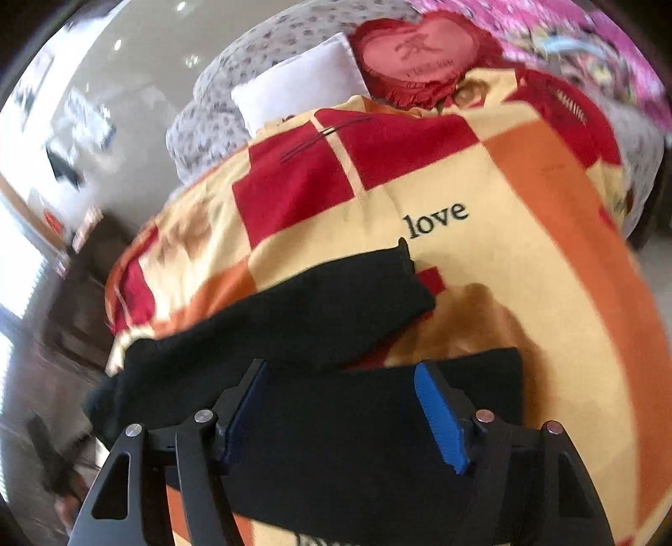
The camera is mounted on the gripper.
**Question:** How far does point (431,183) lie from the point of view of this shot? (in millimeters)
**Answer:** Around 208 mm.

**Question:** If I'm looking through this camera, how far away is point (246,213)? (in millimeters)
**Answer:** Point (246,213) sits about 268 mm away.

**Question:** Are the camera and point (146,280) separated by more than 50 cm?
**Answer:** no

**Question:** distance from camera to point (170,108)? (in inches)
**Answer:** I'd estimate 31.1 in.

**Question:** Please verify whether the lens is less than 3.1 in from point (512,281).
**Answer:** no

